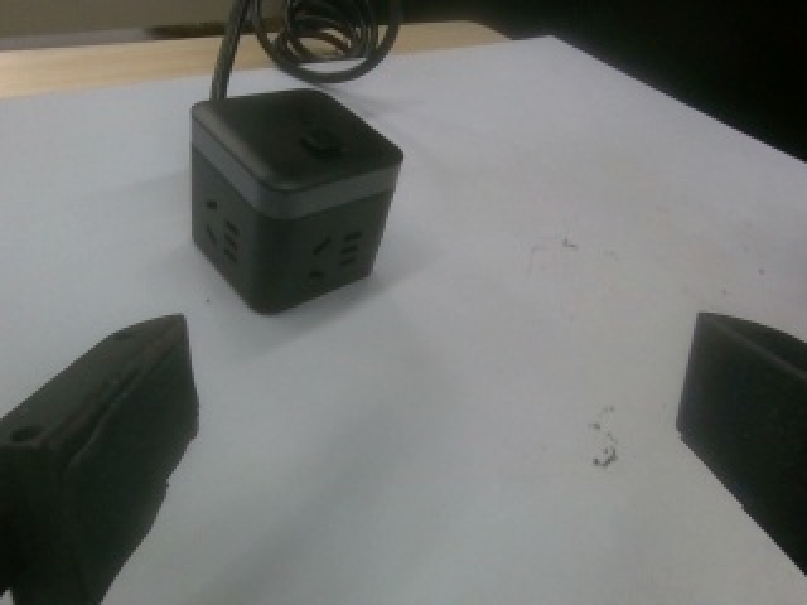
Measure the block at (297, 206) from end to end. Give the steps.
Real size ≈ 8.1 cm
Edges: (297, 92), (297, 303)
Apparent size = 303 - 92 = 211 px
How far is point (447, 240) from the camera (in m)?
0.267
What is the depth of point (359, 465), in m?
0.170
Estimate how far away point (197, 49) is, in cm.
40.6
